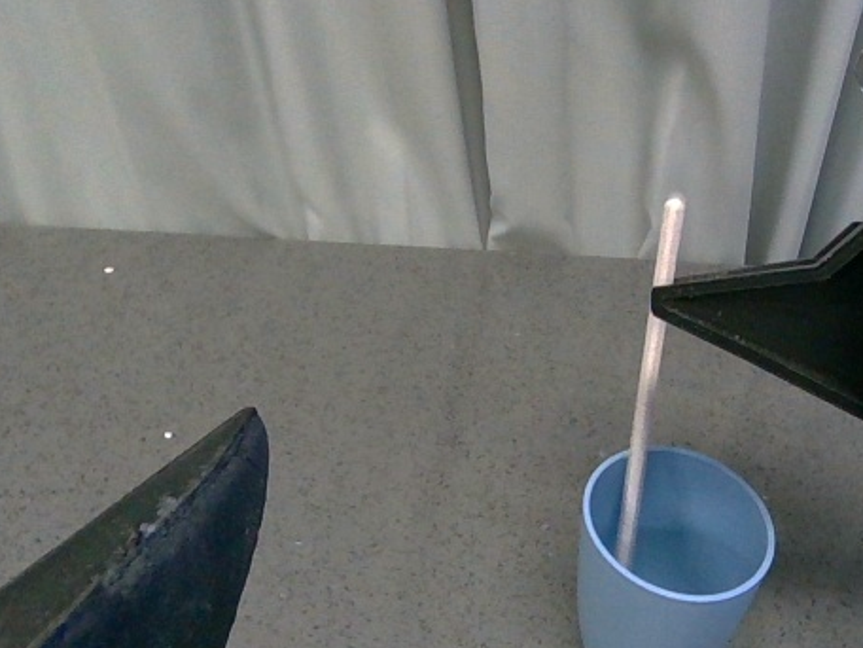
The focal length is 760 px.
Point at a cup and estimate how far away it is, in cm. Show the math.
Location: (669, 601)
Endpoints: (577, 570), (762, 584)
Apparent span = √((762 - 577)² + (584 - 570)²) = 186 px
Actual span ≈ 7.5 cm
Depth = focal length × actual span / apparent span = 760 × 7.5 / 186 = 30.6 cm
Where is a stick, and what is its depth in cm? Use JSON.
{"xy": [646, 400], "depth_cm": 30.9}
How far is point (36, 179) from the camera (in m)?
0.66
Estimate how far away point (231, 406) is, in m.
0.50
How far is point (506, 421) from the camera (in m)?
0.51
